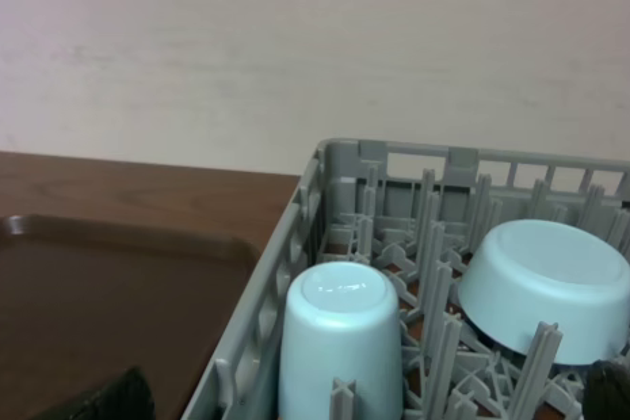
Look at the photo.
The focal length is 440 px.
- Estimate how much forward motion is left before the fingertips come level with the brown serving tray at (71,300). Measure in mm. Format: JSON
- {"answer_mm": 238}
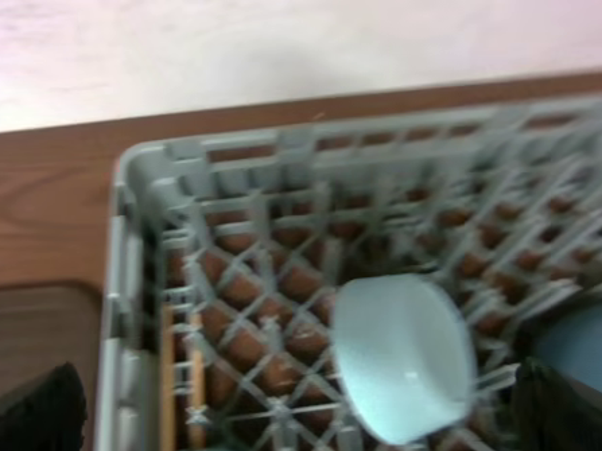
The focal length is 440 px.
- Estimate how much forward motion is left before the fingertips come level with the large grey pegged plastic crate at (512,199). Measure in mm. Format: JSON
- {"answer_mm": 328}
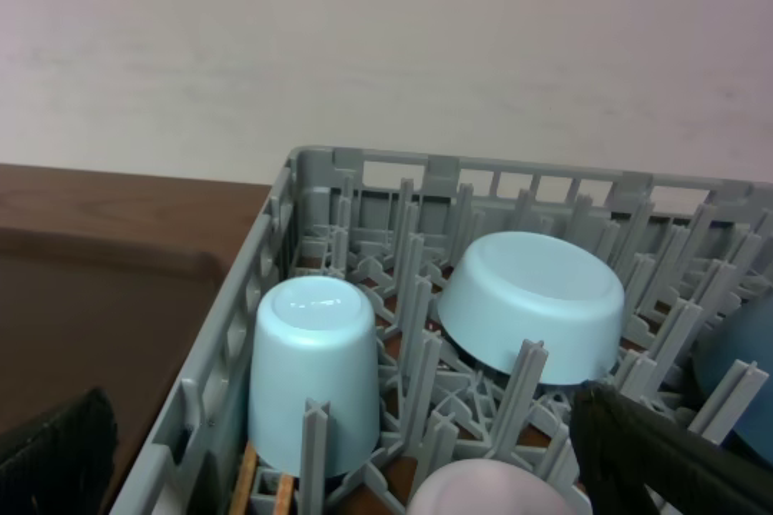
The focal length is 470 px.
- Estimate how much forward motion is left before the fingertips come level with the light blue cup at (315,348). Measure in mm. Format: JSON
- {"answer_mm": 99}
